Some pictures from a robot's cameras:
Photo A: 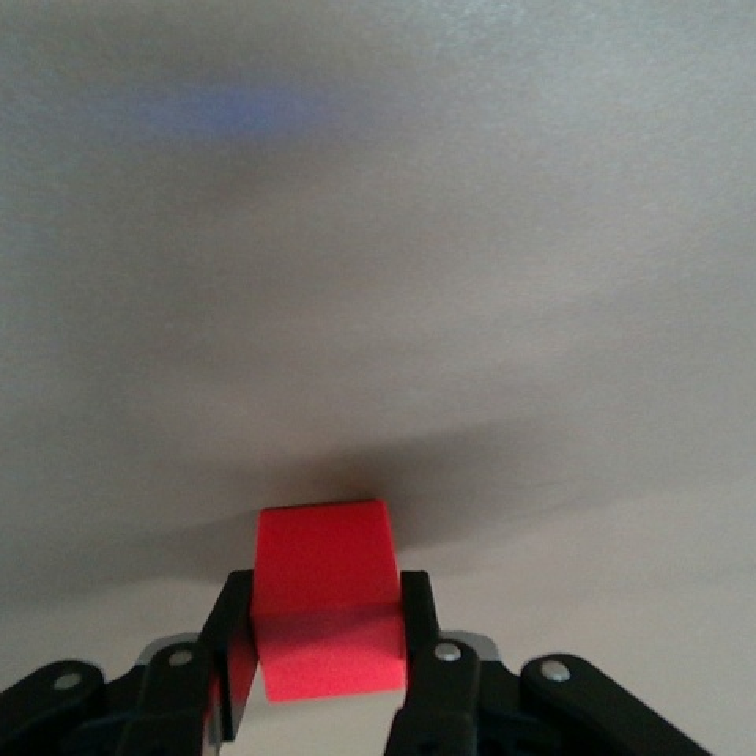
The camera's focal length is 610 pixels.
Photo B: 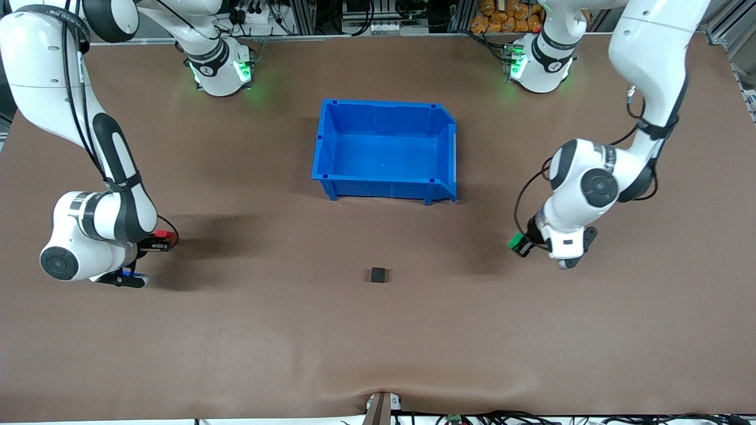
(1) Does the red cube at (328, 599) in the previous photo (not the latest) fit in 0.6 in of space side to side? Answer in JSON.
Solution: {"result": false}
